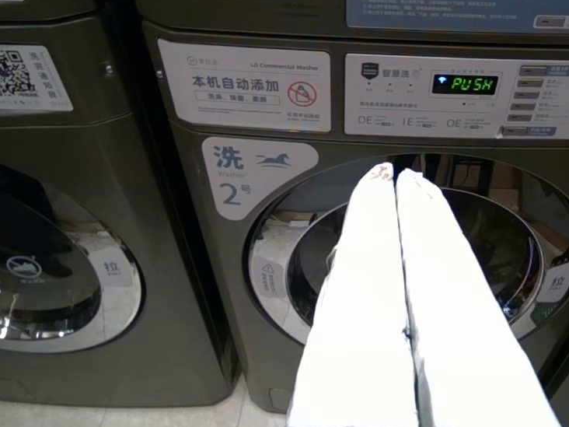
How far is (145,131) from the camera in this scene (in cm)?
71.9

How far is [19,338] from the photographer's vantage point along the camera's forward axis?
104.9 cm

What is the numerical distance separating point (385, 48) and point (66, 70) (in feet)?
1.197

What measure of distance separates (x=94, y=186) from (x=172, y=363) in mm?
514

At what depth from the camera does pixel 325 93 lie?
22.67 inches

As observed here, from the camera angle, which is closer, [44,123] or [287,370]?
[44,123]

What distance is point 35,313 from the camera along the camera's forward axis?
40.70 inches

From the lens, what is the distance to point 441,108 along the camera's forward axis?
0.566 m

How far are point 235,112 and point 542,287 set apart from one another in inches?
22.35

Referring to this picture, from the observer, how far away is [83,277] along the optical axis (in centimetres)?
92.5

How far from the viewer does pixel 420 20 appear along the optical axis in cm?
49.6

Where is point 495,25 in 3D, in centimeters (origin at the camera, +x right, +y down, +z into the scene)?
(20.9, -18.7, 48.6)

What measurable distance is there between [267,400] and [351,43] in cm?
93.1

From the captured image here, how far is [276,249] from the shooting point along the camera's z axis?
0.803m

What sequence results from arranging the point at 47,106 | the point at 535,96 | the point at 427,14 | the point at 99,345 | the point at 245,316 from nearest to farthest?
the point at 427,14
the point at 535,96
the point at 47,106
the point at 245,316
the point at 99,345

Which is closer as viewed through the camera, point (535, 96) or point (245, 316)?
point (535, 96)

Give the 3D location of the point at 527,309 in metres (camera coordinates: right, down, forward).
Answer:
(0.421, 0.165, 0.839)

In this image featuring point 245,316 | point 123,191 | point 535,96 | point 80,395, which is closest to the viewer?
point 535,96

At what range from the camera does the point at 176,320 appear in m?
1.010

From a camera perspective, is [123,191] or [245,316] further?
[245,316]

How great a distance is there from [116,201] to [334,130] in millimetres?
354

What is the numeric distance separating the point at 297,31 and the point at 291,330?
57.8cm

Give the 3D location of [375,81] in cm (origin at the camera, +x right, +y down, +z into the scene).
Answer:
(10.1, -14.5, 55.3)
